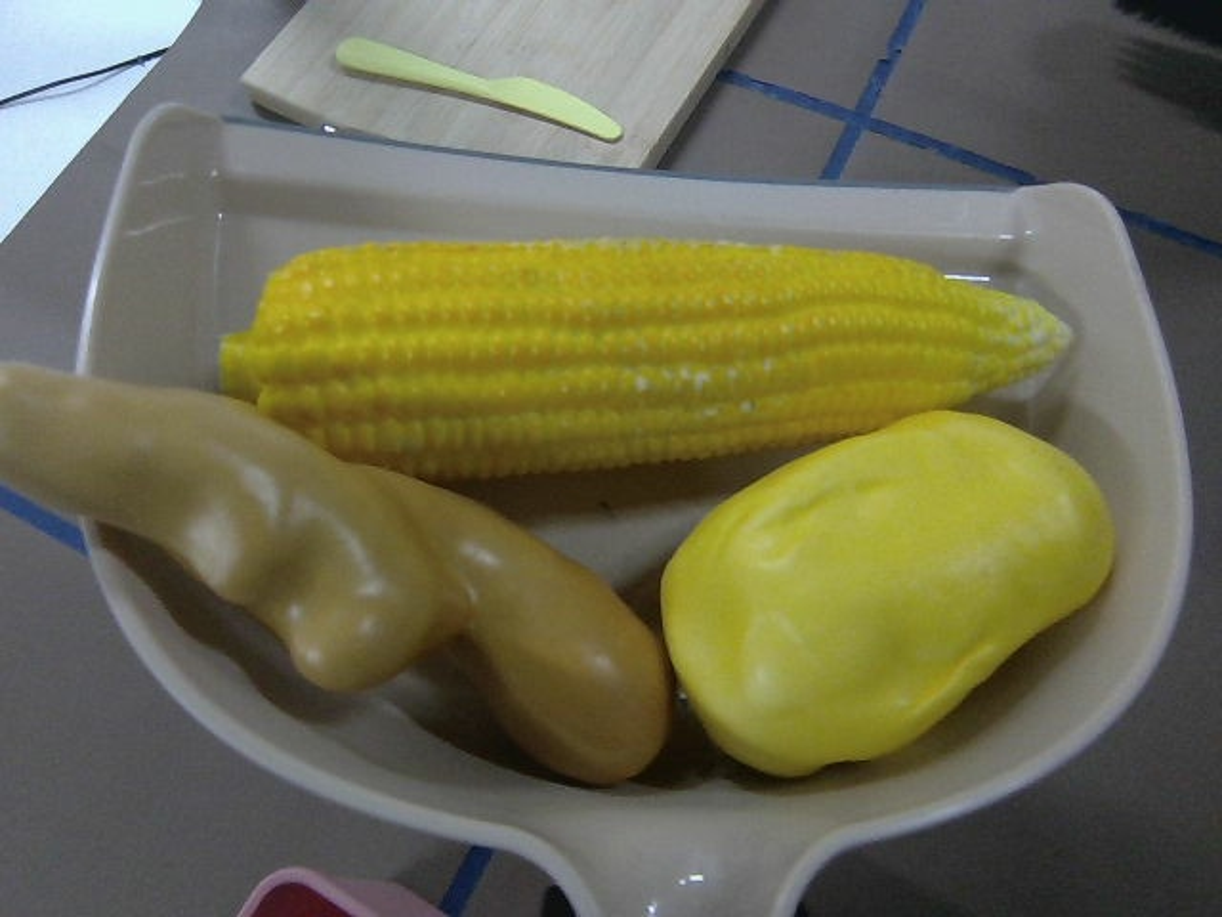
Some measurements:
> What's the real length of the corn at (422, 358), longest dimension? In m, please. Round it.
about 0.19 m
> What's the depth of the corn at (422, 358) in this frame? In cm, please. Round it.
about 17 cm
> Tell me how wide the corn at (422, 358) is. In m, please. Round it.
about 0.05 m
